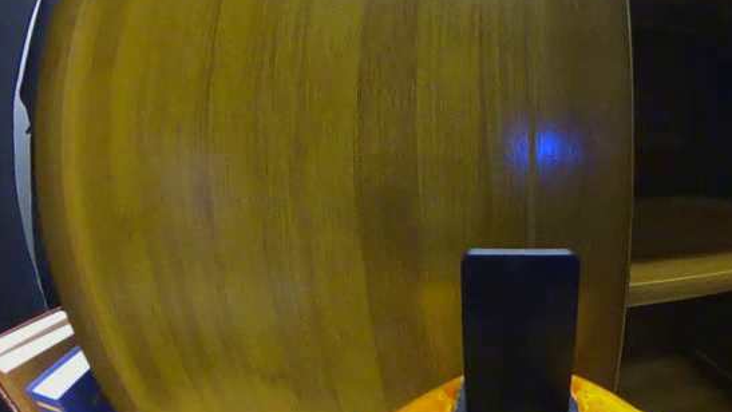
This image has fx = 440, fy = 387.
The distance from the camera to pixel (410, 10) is 140mm.
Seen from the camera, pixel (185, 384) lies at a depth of 202mm.
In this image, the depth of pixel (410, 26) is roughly 142mm.
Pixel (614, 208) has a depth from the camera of 128mm.
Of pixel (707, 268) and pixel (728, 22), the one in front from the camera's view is pixel (707, 268).
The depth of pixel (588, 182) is 130mm.
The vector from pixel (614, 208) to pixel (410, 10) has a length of 109mm.
